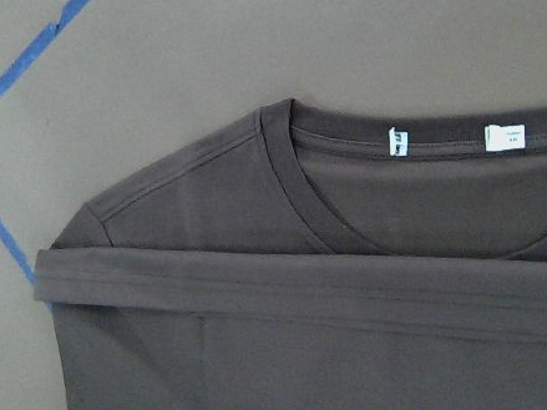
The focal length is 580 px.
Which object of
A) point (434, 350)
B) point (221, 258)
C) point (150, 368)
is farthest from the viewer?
point (150, 368)

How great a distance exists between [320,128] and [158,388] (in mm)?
198

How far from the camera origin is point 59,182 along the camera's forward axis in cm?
38.3

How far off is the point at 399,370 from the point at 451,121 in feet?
0.475

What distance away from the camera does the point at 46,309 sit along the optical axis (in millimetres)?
402

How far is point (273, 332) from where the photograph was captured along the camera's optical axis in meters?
0.355

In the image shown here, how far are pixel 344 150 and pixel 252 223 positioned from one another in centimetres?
7.1

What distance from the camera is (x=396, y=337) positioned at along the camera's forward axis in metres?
0.335

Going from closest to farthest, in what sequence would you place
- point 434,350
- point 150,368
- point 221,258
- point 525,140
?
1. point 525,140
2. point 434,350
3. point 221,258
4. point 150,368

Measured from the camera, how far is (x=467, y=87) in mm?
305

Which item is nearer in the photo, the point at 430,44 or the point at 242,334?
the point at 430,44

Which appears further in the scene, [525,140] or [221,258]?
[221,258]

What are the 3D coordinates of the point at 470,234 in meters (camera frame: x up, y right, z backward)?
(-0.016, 0.107, -0.317)

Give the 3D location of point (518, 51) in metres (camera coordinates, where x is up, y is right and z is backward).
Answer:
(0.079, 0.127, -0.295)

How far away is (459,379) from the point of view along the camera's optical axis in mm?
330

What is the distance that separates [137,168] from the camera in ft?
1.197

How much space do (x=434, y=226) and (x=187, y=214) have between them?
14.8 cm

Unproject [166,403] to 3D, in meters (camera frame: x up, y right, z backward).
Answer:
(-0.128, -0.069, -0.381)

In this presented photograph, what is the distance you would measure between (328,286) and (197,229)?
0.287ft

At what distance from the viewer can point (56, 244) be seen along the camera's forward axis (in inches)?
15.38

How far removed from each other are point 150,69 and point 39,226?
0.135m

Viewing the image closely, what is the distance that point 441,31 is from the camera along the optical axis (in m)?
0.303

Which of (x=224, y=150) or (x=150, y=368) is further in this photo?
(x=150, y=368)
